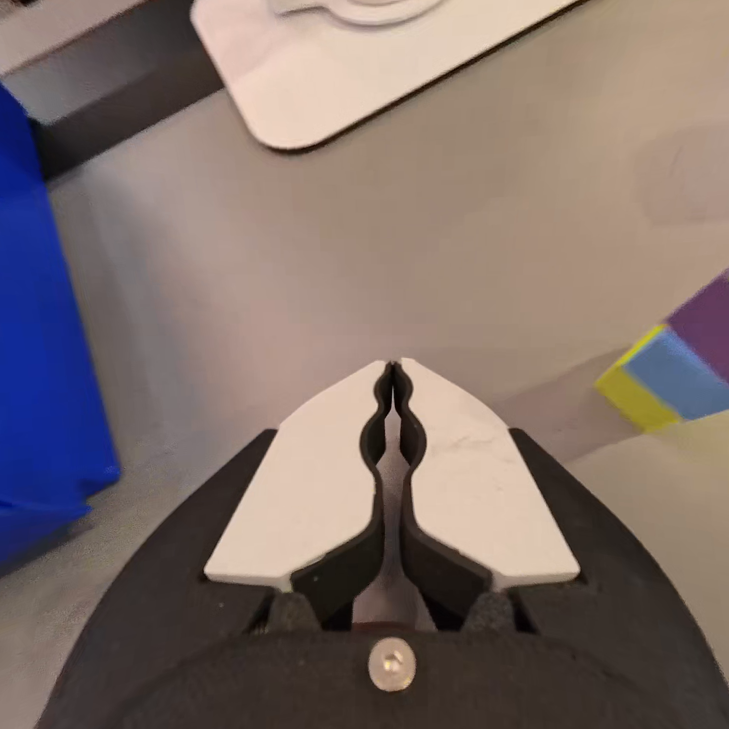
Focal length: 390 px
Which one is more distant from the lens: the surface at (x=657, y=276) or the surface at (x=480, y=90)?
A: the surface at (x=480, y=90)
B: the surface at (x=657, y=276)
A
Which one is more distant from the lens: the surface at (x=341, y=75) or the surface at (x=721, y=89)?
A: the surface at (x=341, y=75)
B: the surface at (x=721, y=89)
A
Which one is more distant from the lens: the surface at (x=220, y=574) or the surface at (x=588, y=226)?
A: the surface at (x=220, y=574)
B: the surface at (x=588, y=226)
B
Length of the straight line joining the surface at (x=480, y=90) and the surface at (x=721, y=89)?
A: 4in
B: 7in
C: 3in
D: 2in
A
